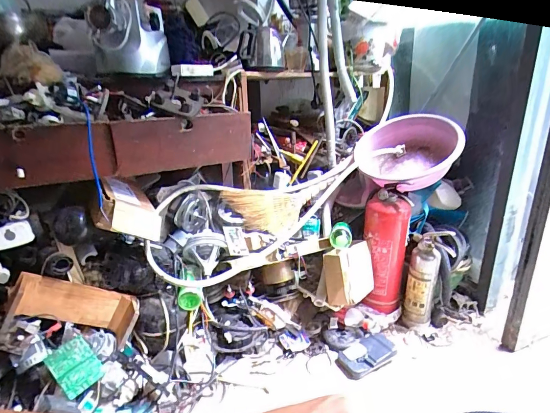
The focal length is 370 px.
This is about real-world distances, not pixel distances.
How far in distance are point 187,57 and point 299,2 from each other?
0.450 m

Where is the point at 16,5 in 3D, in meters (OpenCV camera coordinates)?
(-0.771, -0.601, 1.093)

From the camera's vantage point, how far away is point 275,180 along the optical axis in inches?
53.59

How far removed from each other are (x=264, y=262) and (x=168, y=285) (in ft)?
0.964

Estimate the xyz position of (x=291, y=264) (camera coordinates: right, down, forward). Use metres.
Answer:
(0.054, 0.191, 1.205)

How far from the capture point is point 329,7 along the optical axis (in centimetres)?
142.5

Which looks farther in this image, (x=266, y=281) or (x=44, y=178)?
(x=266, y=281)

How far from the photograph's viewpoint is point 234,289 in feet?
3.824

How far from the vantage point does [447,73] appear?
136.0 centimetres

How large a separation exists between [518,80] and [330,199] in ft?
2.745

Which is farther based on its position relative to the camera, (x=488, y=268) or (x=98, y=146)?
(x=488, y=268)

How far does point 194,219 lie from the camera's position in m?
1.202

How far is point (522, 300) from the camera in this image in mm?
1087

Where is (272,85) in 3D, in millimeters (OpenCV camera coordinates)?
(-10, -550, 1661)

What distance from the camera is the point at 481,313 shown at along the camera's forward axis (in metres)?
1.330

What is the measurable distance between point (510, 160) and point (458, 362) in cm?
67.5

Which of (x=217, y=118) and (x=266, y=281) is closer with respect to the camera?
(x=217, y=118)

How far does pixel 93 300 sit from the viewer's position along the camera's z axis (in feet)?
3.365

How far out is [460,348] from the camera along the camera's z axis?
1193mm

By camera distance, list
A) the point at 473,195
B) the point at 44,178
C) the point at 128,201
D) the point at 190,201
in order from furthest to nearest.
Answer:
the point at 473,195, the point at 190,201, the point at 128,201, the point at 44,178

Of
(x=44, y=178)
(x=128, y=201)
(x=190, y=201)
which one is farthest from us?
(x=190, y=201)

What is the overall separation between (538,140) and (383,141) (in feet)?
1.566

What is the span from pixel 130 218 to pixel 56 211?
0.253 meters
